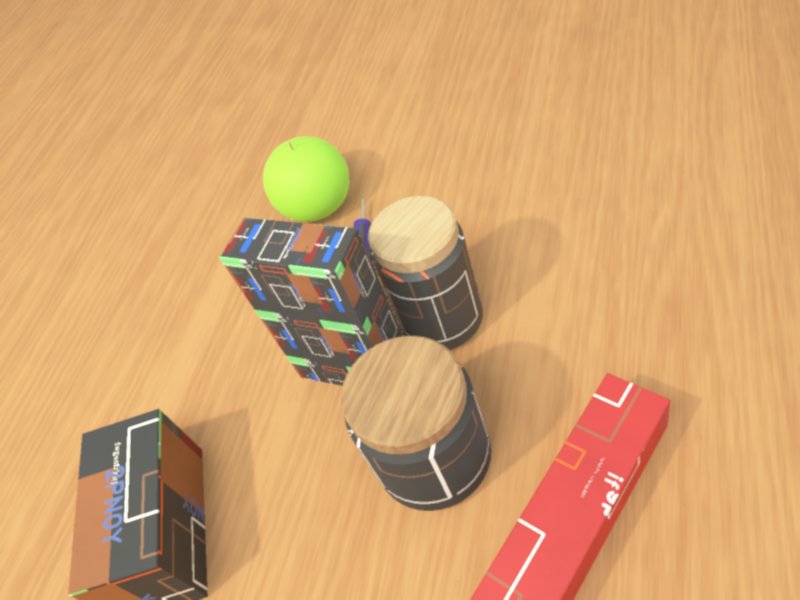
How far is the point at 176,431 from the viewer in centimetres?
55.1

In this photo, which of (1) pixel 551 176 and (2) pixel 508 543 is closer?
(2) pixel 508 543

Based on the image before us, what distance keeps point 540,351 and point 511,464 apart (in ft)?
0.323

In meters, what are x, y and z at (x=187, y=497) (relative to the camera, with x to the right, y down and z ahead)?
(-0.159, 0.147, 0.532)

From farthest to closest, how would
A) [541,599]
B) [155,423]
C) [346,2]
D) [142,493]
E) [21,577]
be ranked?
1. [346,2]
2. [21,577]
3. [155,423]
4. [142,493]
5. [541,599]

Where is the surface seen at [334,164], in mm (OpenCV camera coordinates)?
(-62, -129, 678)

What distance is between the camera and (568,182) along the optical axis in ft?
2.199

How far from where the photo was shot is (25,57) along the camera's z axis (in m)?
1.111

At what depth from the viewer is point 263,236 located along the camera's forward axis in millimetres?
487

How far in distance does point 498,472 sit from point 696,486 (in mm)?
133

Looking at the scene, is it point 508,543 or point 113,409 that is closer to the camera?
point 508,543

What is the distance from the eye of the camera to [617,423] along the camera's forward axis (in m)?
0.474

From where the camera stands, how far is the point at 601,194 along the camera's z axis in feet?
2.136

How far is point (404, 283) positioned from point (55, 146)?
0.643 meters

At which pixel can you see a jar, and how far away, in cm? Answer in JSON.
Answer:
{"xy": [426, 270], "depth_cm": 51.0}

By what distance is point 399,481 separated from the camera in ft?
1.537

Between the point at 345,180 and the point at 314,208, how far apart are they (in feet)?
0.138

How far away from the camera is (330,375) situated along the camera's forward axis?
0.583 meters
